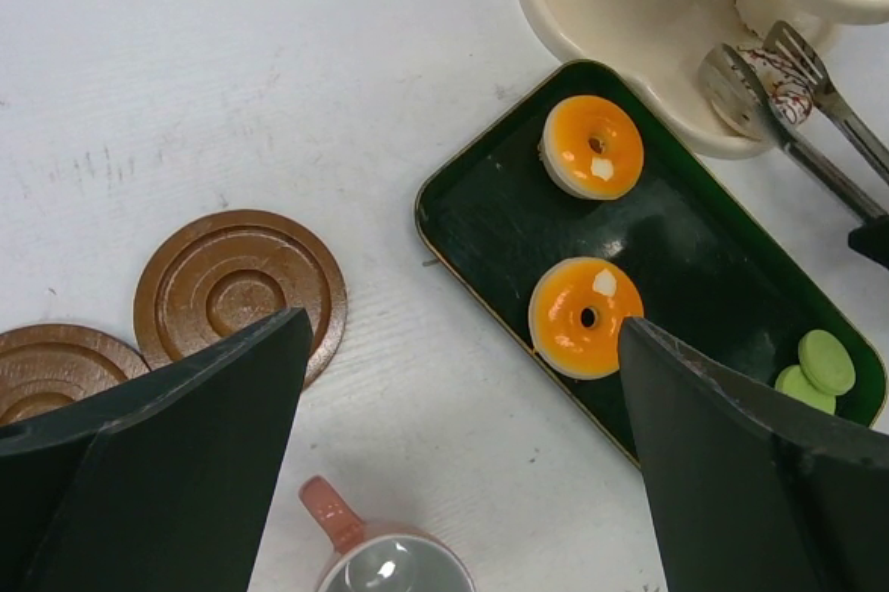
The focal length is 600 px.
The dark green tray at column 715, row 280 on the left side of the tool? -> No.
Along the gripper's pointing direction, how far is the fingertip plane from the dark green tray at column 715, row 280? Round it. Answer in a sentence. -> The forward distance from the fingertips along the gripper's pointing direction to the dark green tray at column 715, row 280 is 17 centimeters.
